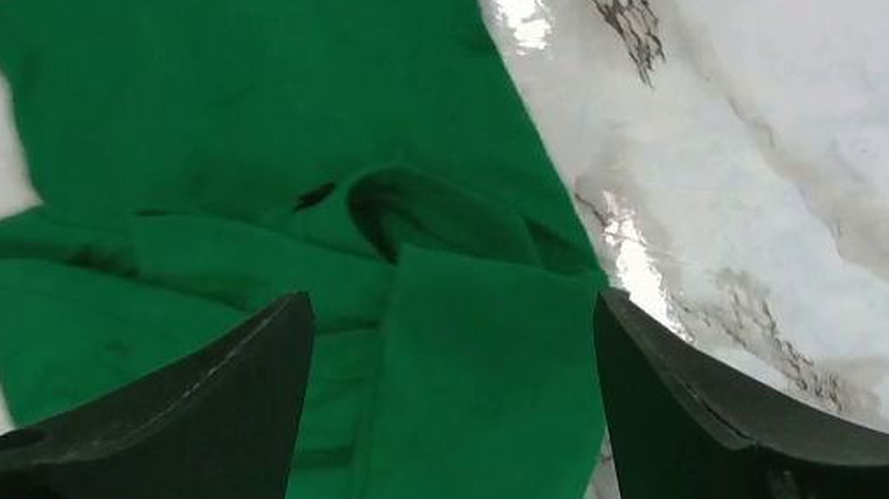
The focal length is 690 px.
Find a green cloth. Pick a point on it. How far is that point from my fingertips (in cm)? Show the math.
Where the fingertips would meet: pixel (450, 309), depth ≈ 14.9 cm
Green cloth: pixel (269, 108), depth ≈ 24.4 cm
Forward = object depth − fingertip depth = 24.4 − 14.9 = 9.5 cm
Right of the fingertips ≈ -6.8 cm
Down from the fingertips ≈ -5.9 cm
Straight-line distance = √(forward² + right² + down²) = √(9.5² + (-6.8)² + (-5.9)²) = 13.1 cm
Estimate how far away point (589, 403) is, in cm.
19.6
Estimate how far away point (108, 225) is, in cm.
25.0
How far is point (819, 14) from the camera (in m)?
0.23
